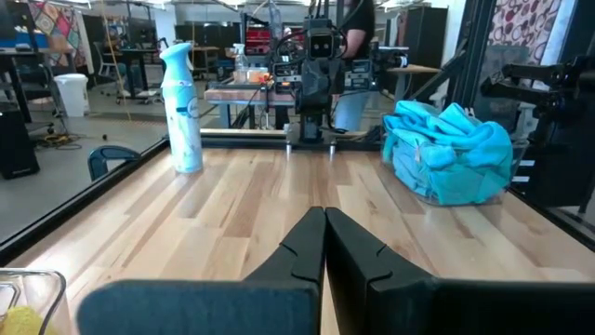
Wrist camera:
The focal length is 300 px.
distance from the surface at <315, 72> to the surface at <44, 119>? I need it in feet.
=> ~16.6 feet.
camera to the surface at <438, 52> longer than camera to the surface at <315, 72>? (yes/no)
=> Yes.
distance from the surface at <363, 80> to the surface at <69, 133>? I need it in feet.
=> ~14.9 feet.
